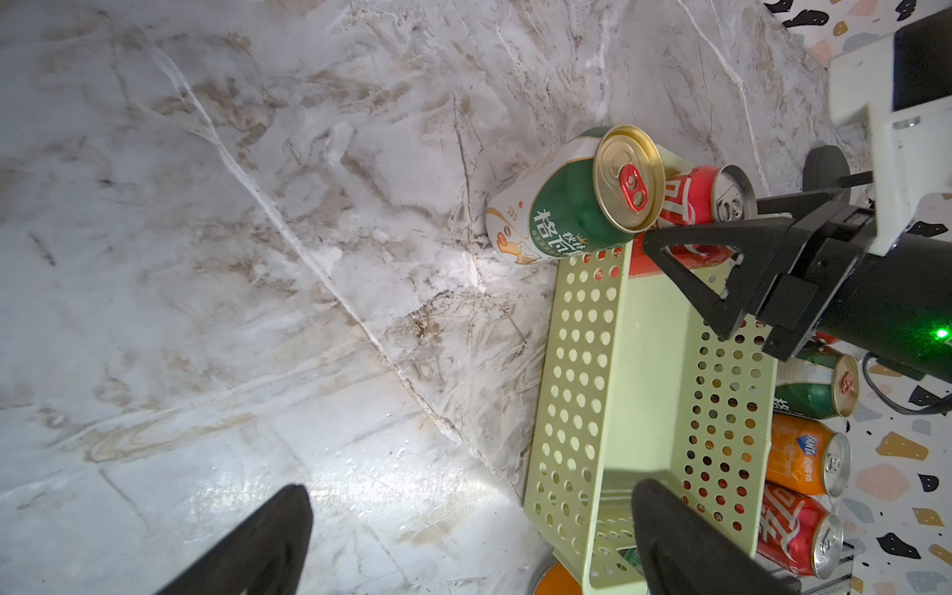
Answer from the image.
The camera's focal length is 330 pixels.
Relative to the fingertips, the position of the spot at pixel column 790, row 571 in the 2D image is lower.
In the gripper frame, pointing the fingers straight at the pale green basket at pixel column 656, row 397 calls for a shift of 7.8 in right and 5.9 in down.
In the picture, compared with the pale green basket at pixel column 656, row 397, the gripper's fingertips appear lower.
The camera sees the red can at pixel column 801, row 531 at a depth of 11.4 in.
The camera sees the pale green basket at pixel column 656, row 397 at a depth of 14.0 in.
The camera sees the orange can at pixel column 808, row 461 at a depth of 11.4 in.
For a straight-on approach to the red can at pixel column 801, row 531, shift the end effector 11.3 in right and 7.9 in down.
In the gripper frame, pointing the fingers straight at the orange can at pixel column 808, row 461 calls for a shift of 11.6 in right and 6.0 in down.
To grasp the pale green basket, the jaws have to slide right.
